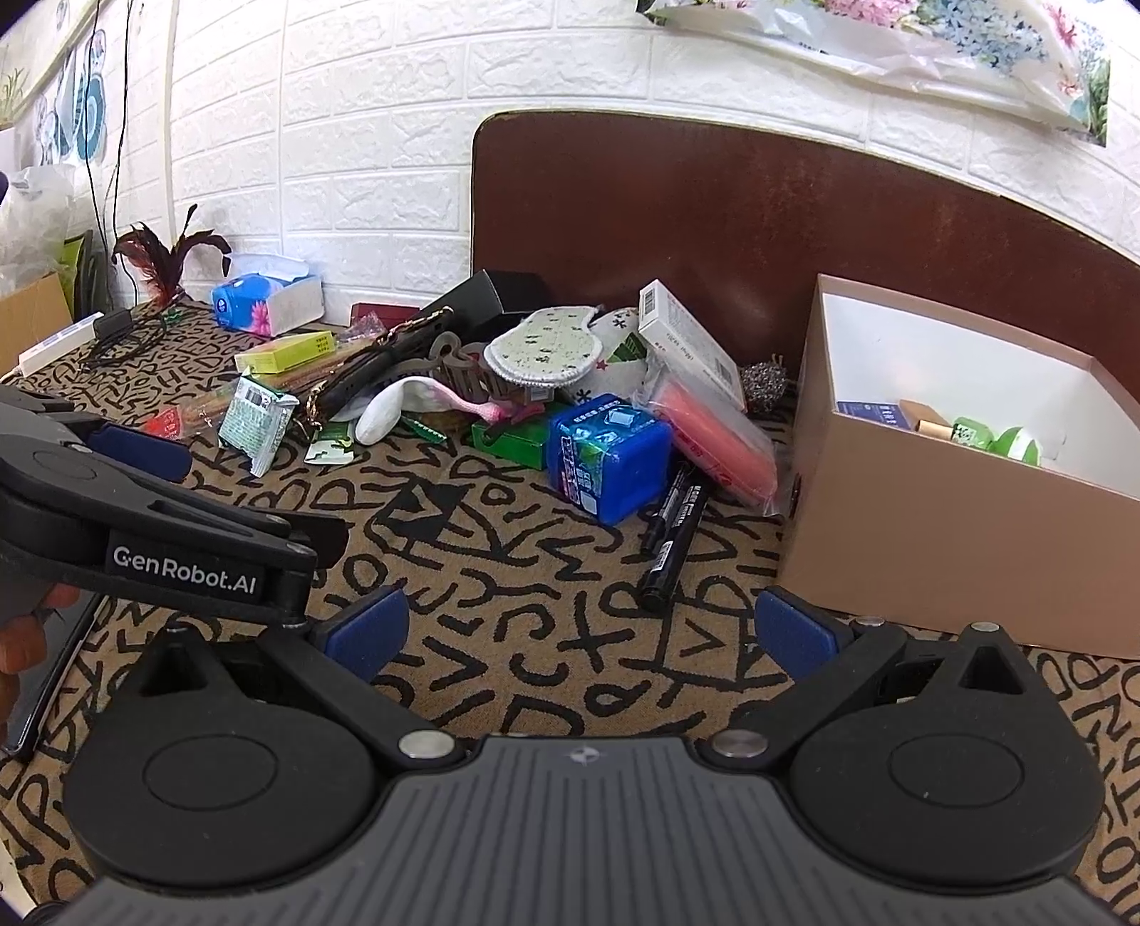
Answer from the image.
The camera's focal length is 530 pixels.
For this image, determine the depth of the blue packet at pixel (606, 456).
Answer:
Approximately 291 millimetres.
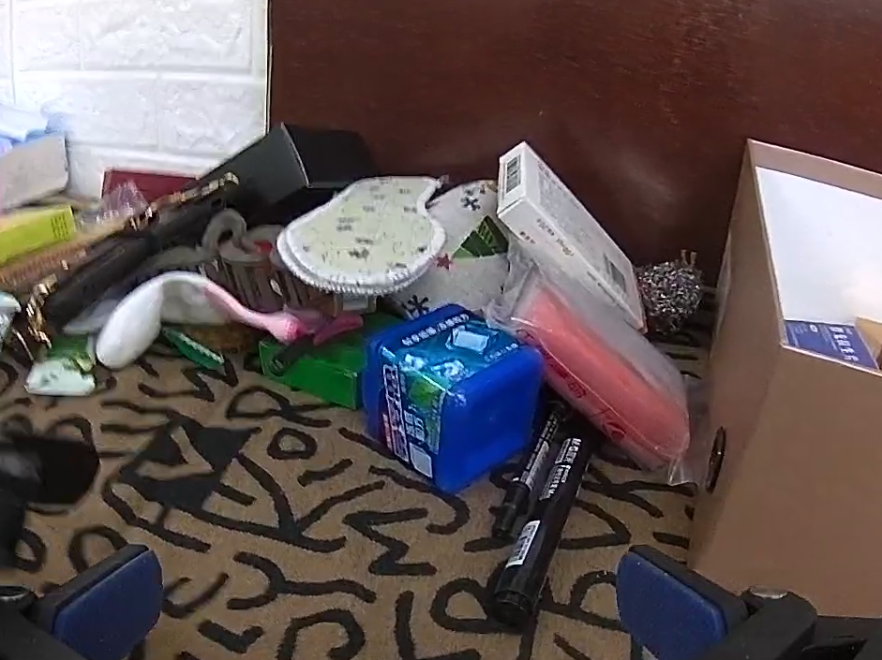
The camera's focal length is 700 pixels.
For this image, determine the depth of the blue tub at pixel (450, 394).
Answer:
Approximately 264 millimetres.
